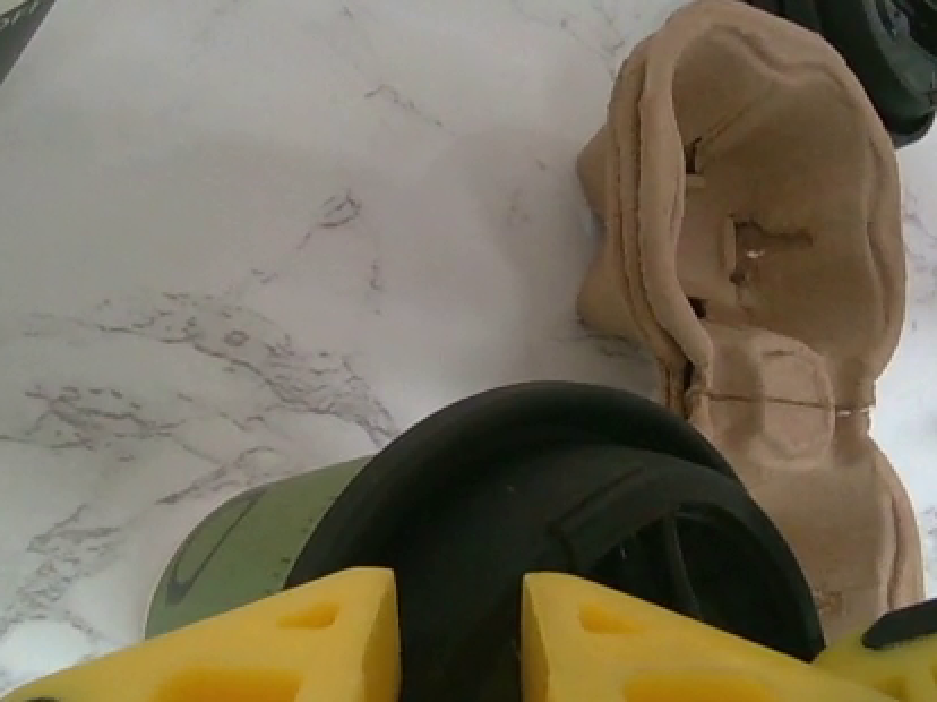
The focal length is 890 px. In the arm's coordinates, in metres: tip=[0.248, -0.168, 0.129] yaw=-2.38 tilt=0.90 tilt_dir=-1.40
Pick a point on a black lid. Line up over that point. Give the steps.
Black lid: pixel (571, 481)
Where the gripper would land: (463, 616)
Offset right in the picture ~ 0.016 m
Offset up in the picture ~ 0.015 m
Picture right, in the arm's axes = (cos(yaw), sin(yaw)) = (cos(-2.38), sin(-2.38)) = (-0.724, -0.690)
Picture up, in the arm's axes = (-sin(yaw), cos(yaw)) = (0.690, -0.724)
Move = offset right * picture right + offset up * picture up = 0.016 * (-0.724, -0.690) + 0.015 * (0.690, -0.724) = (-0.001, -0.022) m
New position = tip + move = (0.248, -0.168) + (-0.001, -0.022) = (0.247, -0.190) m
Length of the move = sqrt((-0.001)**2 + (-0.022)**2) = 0.022 m
Lined up before moving (within 0.02 m)? 0.022 >= 0.02, so no
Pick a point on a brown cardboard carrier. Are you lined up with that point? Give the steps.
Brown cardboard carrier: pixel (763, 254)
Where the gripper would land: (463, 616)
Offset right in the picture ~ 0.179 m
Offset up in the picture ~ 0.093 m
Picture right, in the arm's axes = (cos(yaw), sin(yaw)) = (cos(-2.38), sin(-2.38)) = (-0.724, -0.690)
Picture up, in the arm's axes = (-sin(yaw), cos(yaw)) = (0.690, -0.724)
Move = offset right * picture right + offset up * picture up = 0.179 * (-0.724, -0.690) + 0.093 * (0.690, -0.724) = (-0.065, -0.191) m
New position = tip + move = (0.248, -0.168) + (-0.065, -0.191) = (0.183, -0.359) m
Length of the move = sqrt((-0.065)**2 + (-0.191)**2) = 0.202 m
Lined up (within 0.02 m)? 0.202 >= 0.02, so no
